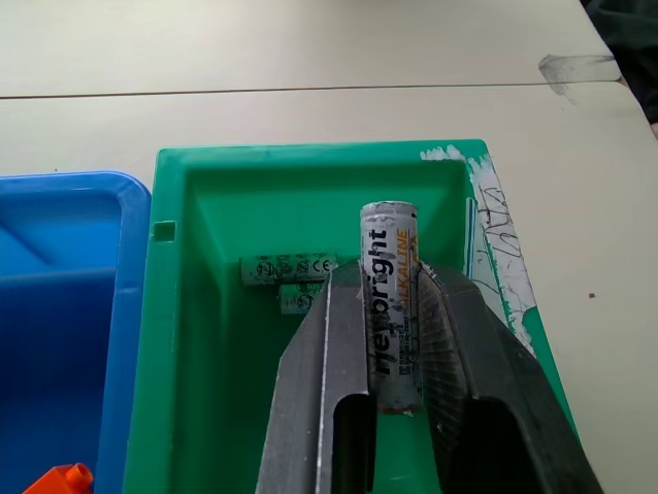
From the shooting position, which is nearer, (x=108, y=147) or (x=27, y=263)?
(x=27, y=263)

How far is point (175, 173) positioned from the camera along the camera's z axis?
0.440 feet

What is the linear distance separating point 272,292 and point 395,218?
10.9cm

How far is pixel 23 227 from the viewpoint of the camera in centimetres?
15.2

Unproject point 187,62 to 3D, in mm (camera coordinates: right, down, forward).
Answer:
(-93, -121, 264)

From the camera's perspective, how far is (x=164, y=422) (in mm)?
106

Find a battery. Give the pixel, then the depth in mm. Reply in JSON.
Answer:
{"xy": [391, 308], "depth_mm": 86}

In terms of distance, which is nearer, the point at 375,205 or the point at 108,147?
the point at 375,205

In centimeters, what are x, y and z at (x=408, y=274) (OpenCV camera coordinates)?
(1.7, 0.6, 8.9)

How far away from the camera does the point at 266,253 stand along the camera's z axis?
18.5cm

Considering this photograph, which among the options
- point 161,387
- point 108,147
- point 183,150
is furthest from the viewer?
point 108,147

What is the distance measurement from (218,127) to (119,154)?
58mm

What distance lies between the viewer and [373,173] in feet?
0.481

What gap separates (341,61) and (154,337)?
23.5cm

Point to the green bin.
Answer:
(195, 340)

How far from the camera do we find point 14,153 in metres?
0.216

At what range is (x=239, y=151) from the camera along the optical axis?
13.9cm

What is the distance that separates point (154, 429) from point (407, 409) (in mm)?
67

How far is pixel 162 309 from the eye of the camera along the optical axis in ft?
0.384
